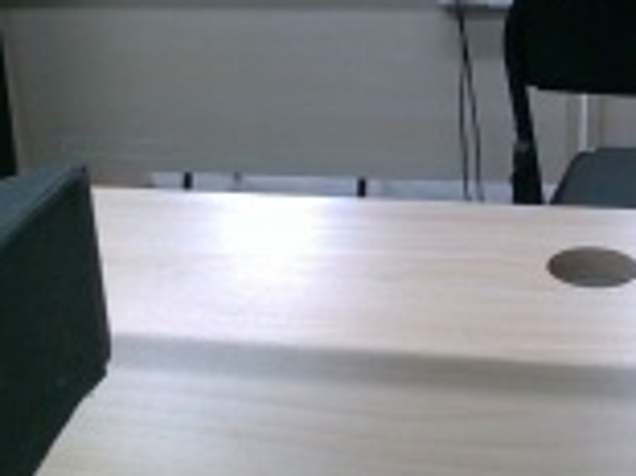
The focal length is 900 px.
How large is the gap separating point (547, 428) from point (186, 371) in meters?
0.165

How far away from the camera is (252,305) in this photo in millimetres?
475

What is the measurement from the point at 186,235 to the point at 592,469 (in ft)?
1.024

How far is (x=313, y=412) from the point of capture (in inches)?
15.15

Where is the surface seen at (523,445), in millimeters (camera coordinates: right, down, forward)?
(80, 80, 348)

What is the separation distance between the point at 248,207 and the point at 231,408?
9.01 inches

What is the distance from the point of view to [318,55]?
1.628m

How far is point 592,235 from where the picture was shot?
0.515 meters

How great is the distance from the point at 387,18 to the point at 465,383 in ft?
4.127

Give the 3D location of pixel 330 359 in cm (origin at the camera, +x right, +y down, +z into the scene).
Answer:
(0.7, 5.4, 42.0)

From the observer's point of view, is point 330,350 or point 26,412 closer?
point 26,412

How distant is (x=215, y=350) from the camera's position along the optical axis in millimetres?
439

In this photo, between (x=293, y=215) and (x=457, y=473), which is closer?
(x=457, y=473)

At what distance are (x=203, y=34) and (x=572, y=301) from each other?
1342mm

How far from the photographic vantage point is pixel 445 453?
1.151ft

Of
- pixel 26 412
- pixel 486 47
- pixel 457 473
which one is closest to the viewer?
pixel 26 412

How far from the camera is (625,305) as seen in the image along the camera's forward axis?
43.6 centimetres

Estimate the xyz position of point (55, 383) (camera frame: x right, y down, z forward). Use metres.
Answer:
(-0.024, 0.013, 0.089)

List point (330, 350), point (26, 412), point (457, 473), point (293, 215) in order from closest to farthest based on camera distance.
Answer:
point (26, 412), point (457, 473), point (330, 350), point (293, 215)

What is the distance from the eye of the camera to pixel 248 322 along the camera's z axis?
0.460 metres

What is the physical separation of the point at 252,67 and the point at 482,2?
452mm

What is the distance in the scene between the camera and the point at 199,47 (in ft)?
5.548
